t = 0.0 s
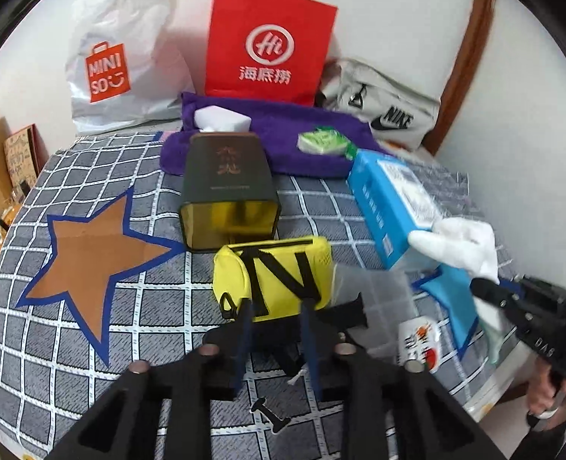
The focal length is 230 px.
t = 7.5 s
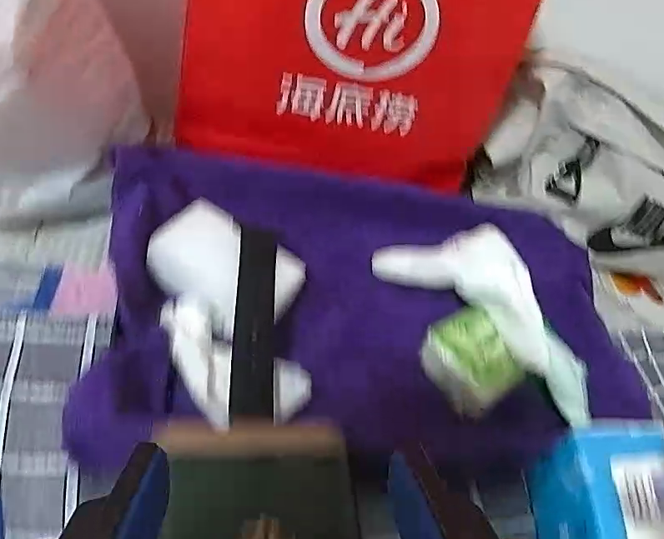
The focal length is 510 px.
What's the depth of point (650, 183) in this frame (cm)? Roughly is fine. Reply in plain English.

The distance between the lens and point (650, 183) is 40cm.

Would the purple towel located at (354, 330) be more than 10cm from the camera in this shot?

yep

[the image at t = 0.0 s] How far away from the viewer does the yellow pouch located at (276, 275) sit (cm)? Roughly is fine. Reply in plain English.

From the lens, the yellow pouch located at (276, 275) is about 19cm away.

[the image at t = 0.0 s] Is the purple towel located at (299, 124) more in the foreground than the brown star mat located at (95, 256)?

nope

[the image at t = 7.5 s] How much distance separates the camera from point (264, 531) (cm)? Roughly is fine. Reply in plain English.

Point (264, 531) has a depth from the camera of 16cm.

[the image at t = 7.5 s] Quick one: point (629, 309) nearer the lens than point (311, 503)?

nope

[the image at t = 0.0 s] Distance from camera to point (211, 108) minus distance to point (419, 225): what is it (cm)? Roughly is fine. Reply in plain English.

The difference in camera distance, point (211, 108) minus point (419, 225), is 13cm.

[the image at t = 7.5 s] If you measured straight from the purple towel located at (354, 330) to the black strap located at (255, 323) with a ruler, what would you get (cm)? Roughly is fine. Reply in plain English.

The distance of the purple towel located at (354, 330) from the black strap located at (255, 323) is about 8cm.

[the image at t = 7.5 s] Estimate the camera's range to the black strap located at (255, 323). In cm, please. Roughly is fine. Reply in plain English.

The camera sees the black strap located at (255, 323) at a depth of 26cm.

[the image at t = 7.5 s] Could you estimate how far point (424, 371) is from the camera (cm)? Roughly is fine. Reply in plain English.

The camera is separated from point (424, 371) by 30cm.

